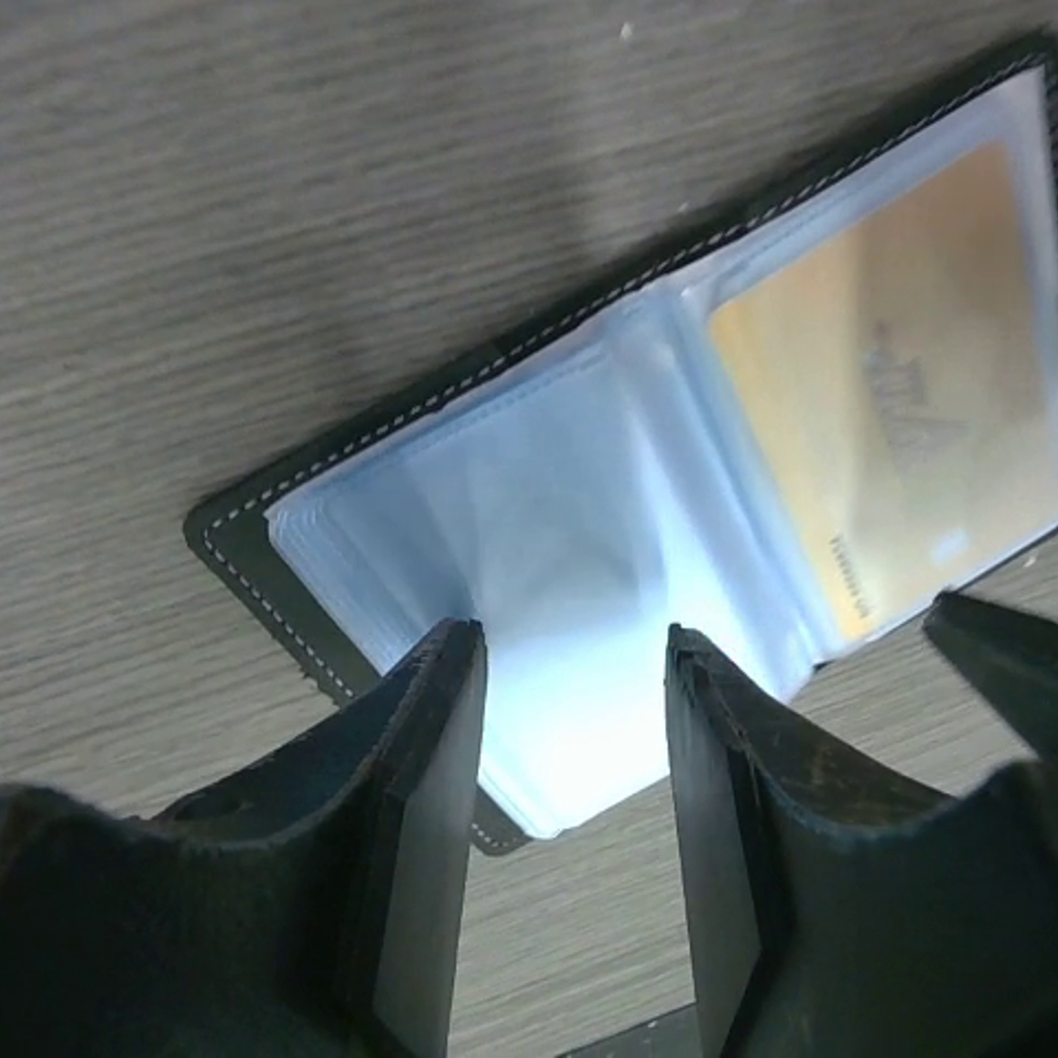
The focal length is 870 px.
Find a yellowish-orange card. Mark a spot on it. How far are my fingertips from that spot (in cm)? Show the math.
Where the fingertips would meet: pixel (571, 640), depth ≈ 14.9 cm
Yellowish-orange card: pixel (880, 358), depth ≈ 14.8 cm
Ahead = object depth - fingertip depth = 14.8 - 14.9 = -0.1 cm
Right of the fingertips ≈ 5.3 cm
Down from the fingertips ≈ -4.8 cm
Straight-line distance = √(ahead² + right² + down²) = √((-0.1)² + 5.3² + (-4.8)²) = 7.2 cm
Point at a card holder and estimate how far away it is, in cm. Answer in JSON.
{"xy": [812, 417], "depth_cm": 15.1}
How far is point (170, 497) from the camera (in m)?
0.13
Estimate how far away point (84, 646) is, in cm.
14.2
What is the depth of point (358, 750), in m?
0.09
